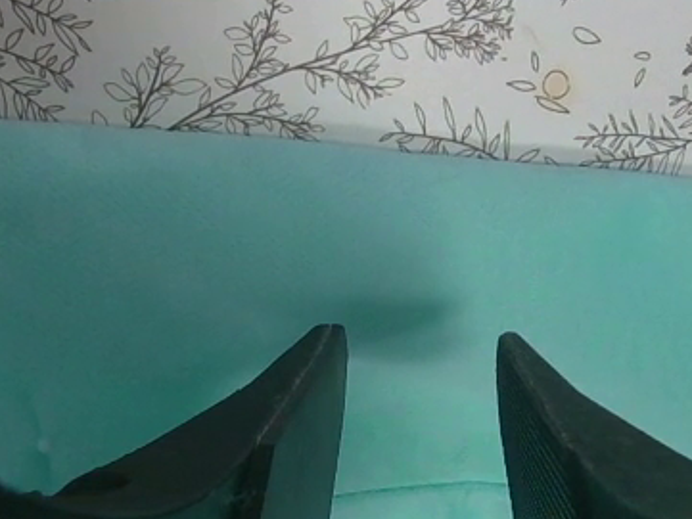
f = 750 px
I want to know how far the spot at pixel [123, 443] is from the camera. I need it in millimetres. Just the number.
176
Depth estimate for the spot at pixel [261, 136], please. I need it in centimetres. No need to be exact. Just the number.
17
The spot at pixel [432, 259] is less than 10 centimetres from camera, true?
No.
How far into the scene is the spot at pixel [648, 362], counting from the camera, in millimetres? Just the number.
205
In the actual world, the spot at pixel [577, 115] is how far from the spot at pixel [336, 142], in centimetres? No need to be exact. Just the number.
6
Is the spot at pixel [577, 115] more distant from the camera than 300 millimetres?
No.
